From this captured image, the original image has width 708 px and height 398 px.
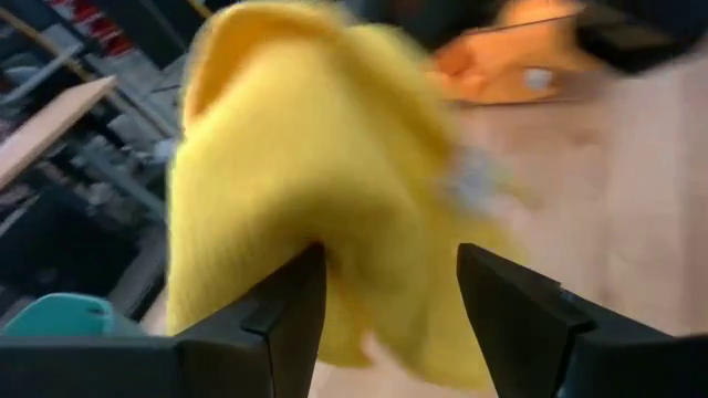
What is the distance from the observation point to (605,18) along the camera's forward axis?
0.417 ft

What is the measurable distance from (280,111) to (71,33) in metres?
3.091

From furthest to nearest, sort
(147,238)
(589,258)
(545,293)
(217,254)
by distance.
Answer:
1. (147,238)
2. (589,258)
3. (217,254)
4. (545,293)

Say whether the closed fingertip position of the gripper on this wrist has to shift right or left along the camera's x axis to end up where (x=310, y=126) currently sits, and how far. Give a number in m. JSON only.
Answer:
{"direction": "left", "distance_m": 0.023}

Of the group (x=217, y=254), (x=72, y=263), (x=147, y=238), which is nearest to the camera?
(x=217, y=254)

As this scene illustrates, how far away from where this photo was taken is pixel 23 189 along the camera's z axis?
1899 millimetres

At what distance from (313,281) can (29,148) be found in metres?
1.921

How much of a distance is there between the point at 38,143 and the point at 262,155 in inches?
73.25

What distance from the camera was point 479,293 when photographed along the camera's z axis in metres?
0.089

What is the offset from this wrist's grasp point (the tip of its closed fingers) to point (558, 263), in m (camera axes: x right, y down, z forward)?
(0.154, 0.031, 0.181)

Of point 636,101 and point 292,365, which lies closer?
point 292,365

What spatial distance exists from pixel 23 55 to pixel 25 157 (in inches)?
50.79

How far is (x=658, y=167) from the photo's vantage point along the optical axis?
11.97 inches

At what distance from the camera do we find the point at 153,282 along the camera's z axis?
196.8cm

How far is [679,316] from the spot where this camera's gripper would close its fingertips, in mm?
246

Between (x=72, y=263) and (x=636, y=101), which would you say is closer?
(x=636, y=101)

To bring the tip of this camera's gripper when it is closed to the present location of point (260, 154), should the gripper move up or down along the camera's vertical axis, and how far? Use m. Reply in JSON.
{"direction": "up", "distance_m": 0.032}

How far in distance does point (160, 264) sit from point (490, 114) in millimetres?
2118

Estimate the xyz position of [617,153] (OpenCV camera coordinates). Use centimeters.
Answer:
(24.2, -4.6, 32.9)

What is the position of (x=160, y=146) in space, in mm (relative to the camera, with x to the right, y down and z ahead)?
(-1542, -440, 2802)

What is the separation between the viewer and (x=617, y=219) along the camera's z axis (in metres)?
0.291

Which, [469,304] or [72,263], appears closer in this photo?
[469,304]

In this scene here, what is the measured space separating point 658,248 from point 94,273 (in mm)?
2600

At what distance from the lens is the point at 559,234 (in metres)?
0.305

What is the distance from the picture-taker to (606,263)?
0.274 m

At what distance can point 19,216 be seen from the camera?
1850 mm

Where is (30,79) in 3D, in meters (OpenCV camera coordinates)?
(-1.931, -0.730, 2.099)
